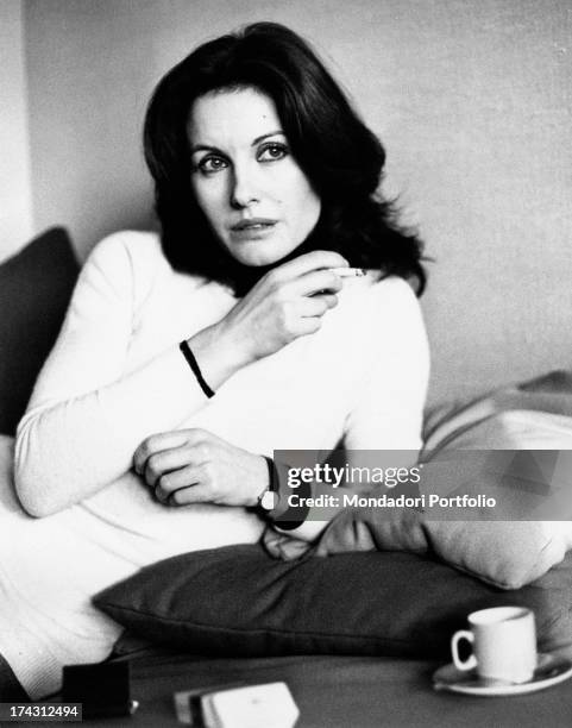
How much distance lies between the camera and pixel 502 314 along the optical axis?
1331 millimetres

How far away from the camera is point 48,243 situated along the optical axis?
1.47 m

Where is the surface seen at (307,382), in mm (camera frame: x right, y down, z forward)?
(27, 24, 1194)

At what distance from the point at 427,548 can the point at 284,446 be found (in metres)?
0.26

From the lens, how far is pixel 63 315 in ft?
4.59

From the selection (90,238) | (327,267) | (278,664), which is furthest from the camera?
(90,238)

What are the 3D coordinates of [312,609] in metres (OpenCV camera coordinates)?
(0.03, 0.24, 0.93)

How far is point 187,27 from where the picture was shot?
1534 mm

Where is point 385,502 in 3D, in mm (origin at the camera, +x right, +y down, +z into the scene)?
(109, 151, 1020)

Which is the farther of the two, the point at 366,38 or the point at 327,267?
the point at 366,38

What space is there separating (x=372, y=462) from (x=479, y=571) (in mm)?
304

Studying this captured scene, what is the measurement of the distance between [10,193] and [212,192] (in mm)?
688

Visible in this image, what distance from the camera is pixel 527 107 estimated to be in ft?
4.21

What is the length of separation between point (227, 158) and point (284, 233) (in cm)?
12

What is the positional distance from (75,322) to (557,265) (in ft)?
2.13

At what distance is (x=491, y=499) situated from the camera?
932mm

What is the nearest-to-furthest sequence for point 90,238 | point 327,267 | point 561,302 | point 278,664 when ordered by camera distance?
point 278,664, point 327,267, point 561,302, point 90,238

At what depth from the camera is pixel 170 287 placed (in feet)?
3.98

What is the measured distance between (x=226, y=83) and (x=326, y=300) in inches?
12.4

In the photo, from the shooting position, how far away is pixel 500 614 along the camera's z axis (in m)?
0.81

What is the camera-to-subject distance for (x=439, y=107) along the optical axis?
1.36 m

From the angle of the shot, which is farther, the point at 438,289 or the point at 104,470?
the point at 438,289

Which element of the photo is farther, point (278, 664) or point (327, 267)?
point (327, 267)
